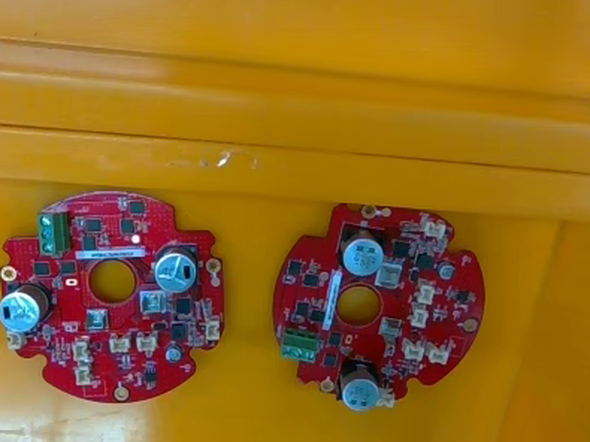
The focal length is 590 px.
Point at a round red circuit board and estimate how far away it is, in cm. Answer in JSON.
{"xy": [429, 306], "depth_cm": 25.2}
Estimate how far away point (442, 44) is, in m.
0.23
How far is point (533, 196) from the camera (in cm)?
18.3
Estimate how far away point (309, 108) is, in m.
0.17
